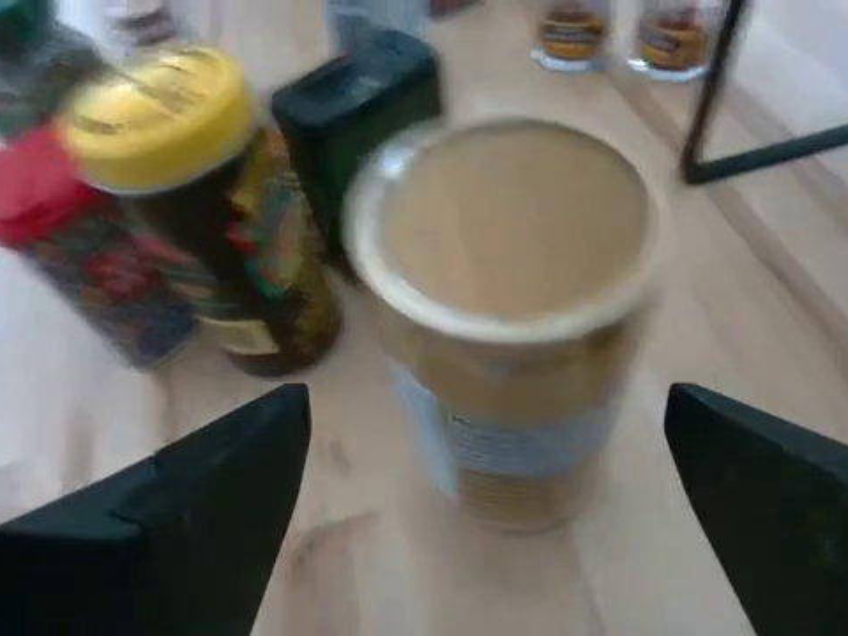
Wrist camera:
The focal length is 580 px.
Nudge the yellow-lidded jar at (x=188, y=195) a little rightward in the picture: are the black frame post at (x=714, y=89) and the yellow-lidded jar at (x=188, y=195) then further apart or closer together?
Closer together.
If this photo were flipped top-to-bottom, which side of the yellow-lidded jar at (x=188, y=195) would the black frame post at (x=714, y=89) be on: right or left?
Right.
